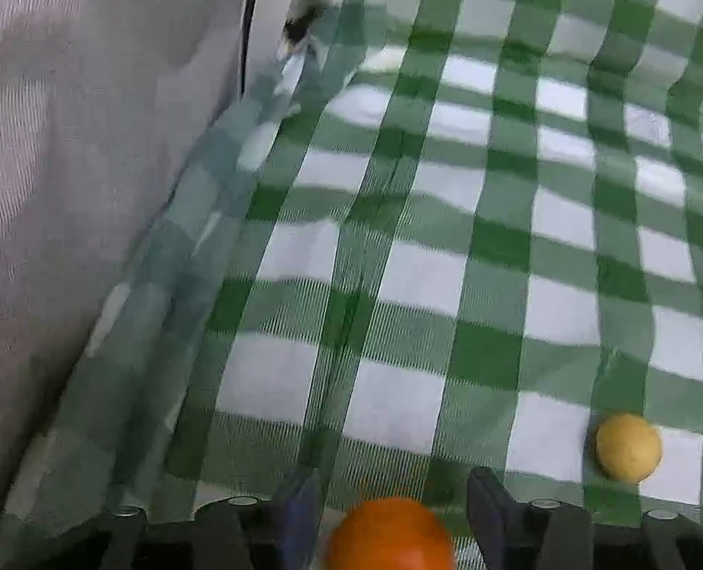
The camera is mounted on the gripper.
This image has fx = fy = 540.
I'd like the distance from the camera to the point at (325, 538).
The camera is 16.0 centimetres from the point at (325, 538).
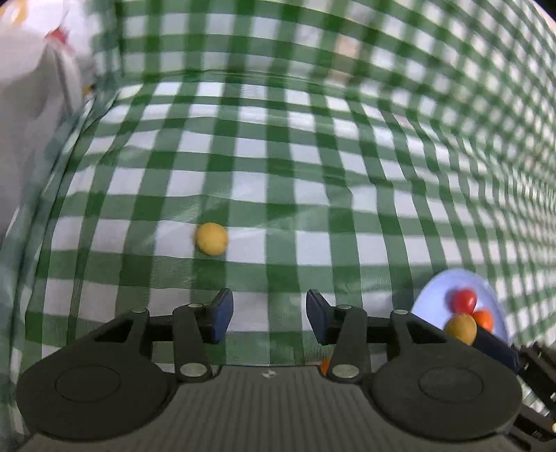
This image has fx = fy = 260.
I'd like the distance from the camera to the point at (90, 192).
The camera is 19.9 centimetres from the point at (90, 192).
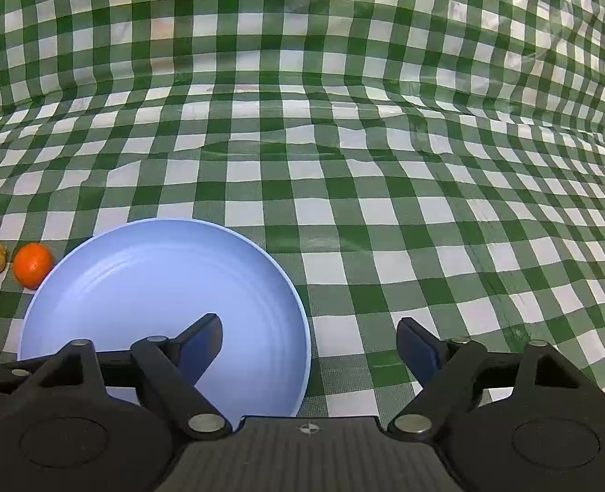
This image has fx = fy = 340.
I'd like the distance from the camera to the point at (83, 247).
The camera is 23.2 centimetres from the point at (83, 247).
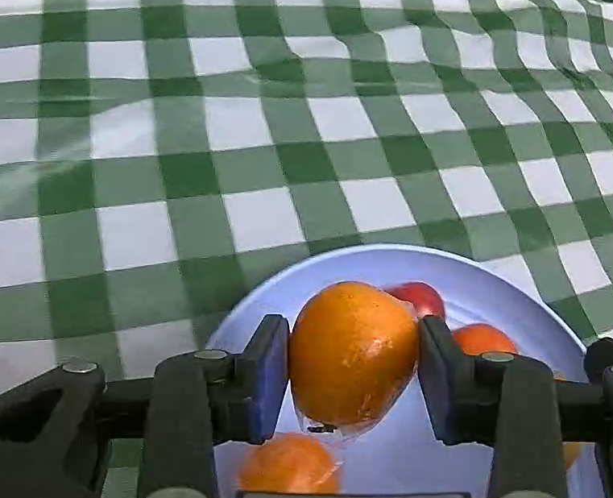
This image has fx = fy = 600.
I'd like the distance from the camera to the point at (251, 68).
The camera is 33.1 centimetres from the point at (251, 68).
